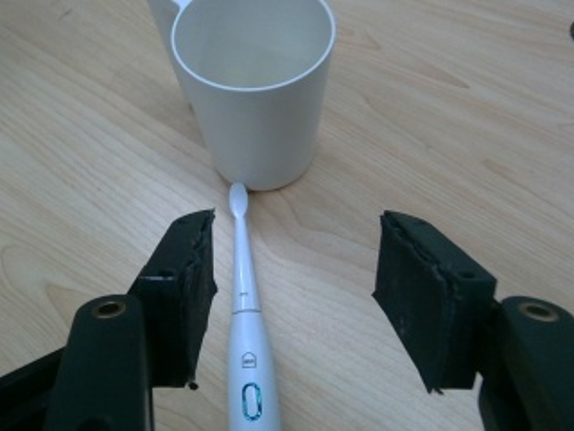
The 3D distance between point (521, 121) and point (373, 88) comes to 10.2 cm.
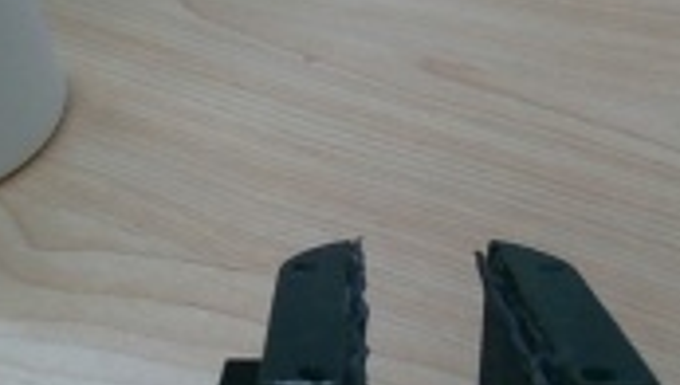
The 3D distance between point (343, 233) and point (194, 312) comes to 4.5 cm.
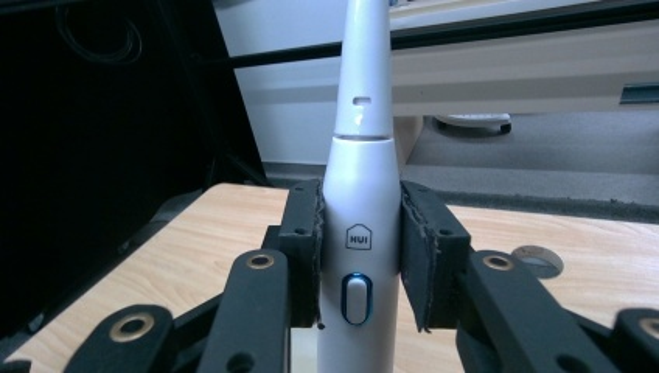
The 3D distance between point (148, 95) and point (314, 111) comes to 69.9 cm.
